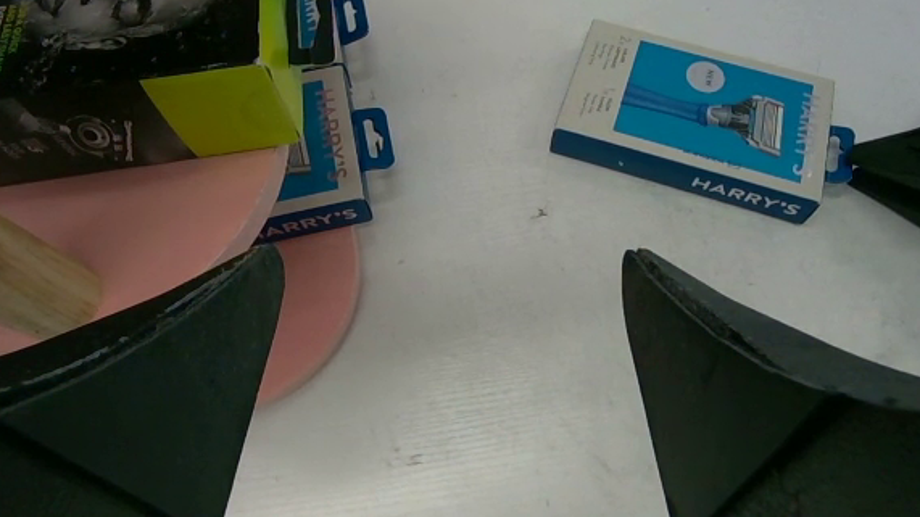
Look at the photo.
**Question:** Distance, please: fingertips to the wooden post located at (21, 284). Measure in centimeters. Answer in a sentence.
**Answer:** The straight-line distance between the gripper tips and the wooden post located at (21, 284) is 14.9 cm.

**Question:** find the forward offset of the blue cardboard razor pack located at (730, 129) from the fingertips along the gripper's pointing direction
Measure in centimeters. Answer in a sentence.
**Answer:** The remaining forward travel before the fingers are even with the blue cardboard razor pack located at (730, 129) is 24.0 cm.

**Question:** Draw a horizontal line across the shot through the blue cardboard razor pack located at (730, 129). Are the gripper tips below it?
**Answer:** Yes.

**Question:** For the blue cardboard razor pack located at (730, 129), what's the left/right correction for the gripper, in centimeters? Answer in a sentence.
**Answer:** The off-center distance of the blue cardboard razor pack located at (730, 129) from the gripper centerline is 18.5 cm right.

